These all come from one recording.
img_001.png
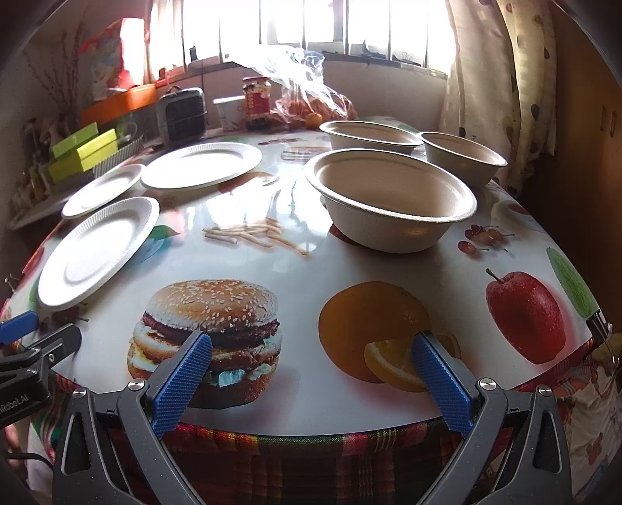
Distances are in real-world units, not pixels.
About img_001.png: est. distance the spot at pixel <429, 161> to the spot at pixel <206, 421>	0.337 metres
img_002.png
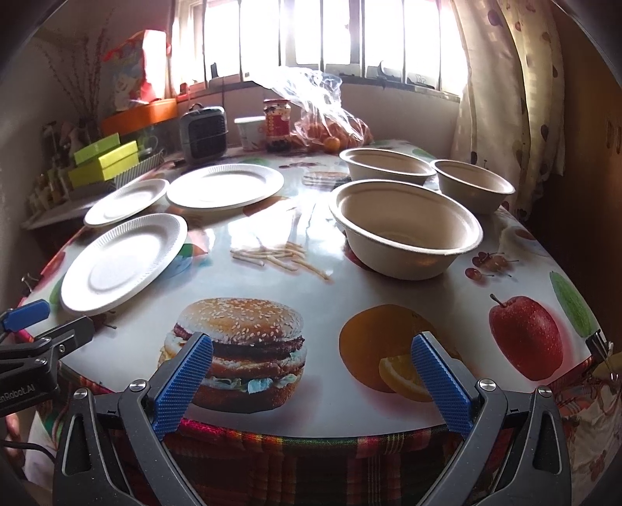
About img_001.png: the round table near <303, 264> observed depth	0.159 metres
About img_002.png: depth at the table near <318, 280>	0.183 metres
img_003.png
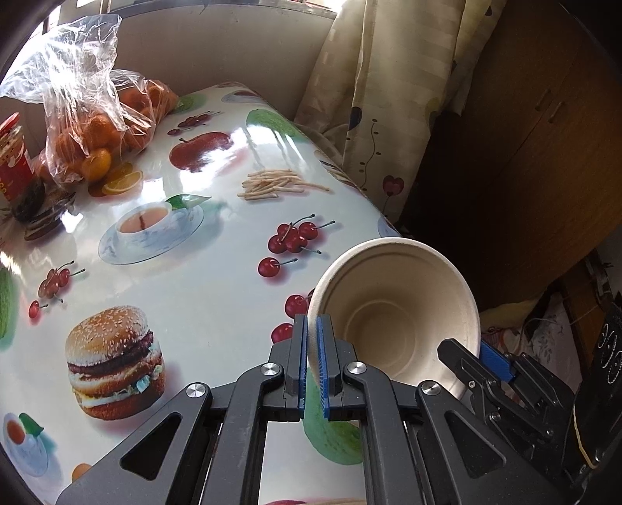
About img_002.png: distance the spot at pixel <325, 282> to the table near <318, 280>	0.005 metres
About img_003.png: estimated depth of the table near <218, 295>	0.169 metres
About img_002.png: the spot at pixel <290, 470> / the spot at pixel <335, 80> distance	0.750 metres
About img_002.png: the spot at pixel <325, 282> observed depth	0.181 metres
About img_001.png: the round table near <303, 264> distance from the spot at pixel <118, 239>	0.196 metres
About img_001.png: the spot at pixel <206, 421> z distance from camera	0.085 metres
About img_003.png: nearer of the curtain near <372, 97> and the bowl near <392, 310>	the bowl
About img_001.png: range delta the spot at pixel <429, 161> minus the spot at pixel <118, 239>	0.074 metres
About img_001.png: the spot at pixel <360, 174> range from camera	0.209 metres
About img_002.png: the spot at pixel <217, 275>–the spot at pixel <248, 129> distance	0.495 metres
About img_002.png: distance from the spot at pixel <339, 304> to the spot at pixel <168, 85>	1.011 metres
